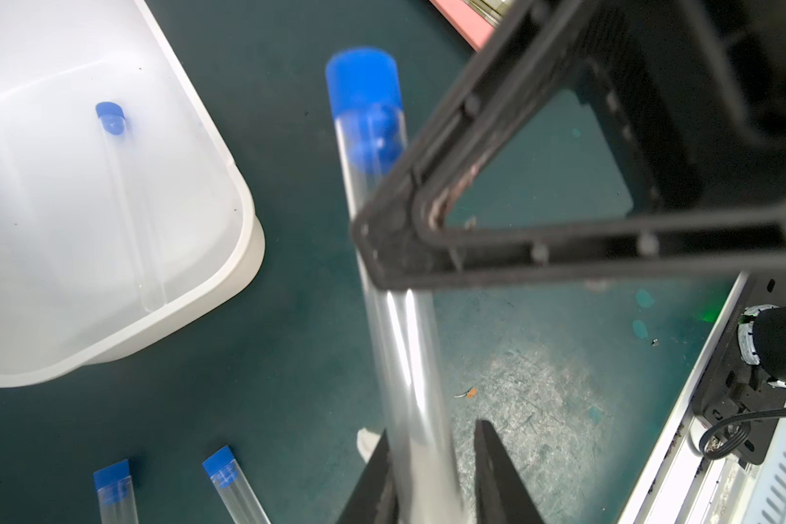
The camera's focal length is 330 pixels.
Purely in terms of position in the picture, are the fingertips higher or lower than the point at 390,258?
lower

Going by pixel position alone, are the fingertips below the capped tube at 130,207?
yes

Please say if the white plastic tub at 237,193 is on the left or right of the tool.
left

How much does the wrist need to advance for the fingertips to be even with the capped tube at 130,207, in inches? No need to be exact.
7

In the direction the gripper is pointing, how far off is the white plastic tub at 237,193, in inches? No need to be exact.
5

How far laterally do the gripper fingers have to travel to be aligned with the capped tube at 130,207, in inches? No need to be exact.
9 to the left

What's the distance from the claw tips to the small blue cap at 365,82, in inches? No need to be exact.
4

